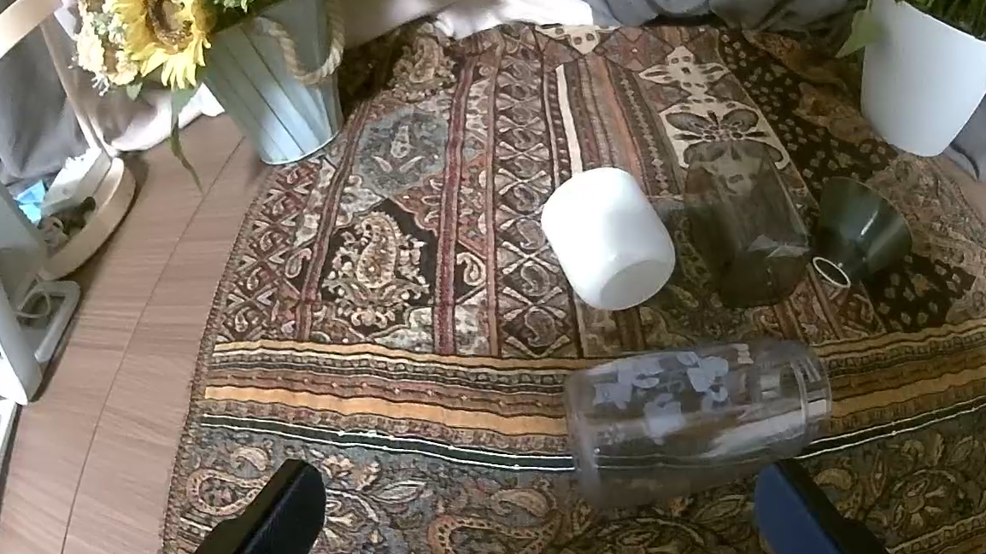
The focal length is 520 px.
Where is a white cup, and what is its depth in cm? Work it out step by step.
Location: (608, 239)
Opposite edges: (575, 173), (642, 302)
Apparent size = √((642 - 575)² + (302 - 173)²) = 145 px
Actual size ≈ 8.5 cm
Depth = focal length · actual size / apparent size = 520 · 8.5 / 145 = 30.5 cm
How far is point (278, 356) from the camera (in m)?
0.313
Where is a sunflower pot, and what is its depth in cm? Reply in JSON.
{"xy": [282, 77], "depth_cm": 36.1}
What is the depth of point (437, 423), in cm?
28.1
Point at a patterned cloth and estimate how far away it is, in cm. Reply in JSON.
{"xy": [376, 401], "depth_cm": 29.1}
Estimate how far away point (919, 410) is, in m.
0.257
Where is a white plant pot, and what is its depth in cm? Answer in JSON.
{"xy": [927, 77], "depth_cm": 33.0}
